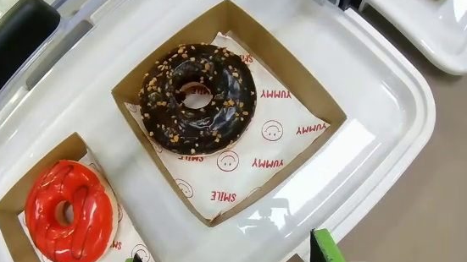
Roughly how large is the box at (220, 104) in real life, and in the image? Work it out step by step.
Real size ≈ 14.6 cm
Opposite edges: (168, 39), (282, 181)
Size in pixels = √((282 − 168)² + (181 − 39)²) = 182 px
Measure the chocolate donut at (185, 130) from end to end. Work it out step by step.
Real size ≈ 8.9 cm
Opposite edges: (140, 98), (256, 98)
Size in pixels = 256 − 140 = 116 px
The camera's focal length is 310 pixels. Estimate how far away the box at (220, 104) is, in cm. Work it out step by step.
Depth = focal length × real size ÷ size in pixels = 310 × 14.6 ÷ 182 = 24.9 cm
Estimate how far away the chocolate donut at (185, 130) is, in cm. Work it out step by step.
Depth = focal length × real size ÷ size in pixels = 310 × 8.9 ÷ 116 = 23.8 cm
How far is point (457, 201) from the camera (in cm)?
20.6
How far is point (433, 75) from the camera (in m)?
0.225
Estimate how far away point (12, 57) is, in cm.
7.4
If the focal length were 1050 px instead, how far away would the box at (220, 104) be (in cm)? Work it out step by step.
Depth = focal length × real size ÷ size in pixels = 1050 × 14.6 ÷ 182 = 84.2 cm
